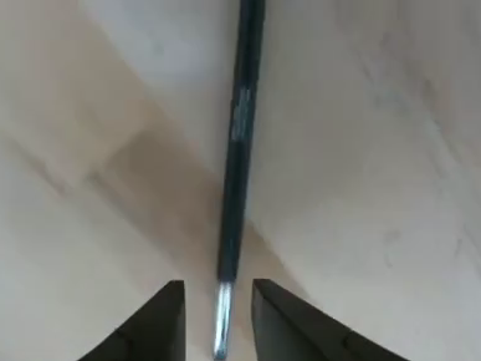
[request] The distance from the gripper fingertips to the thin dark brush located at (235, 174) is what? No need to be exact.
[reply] Measured at the fingertips, my distance to the thin dark brush located at (235, 174) is 3 cm.
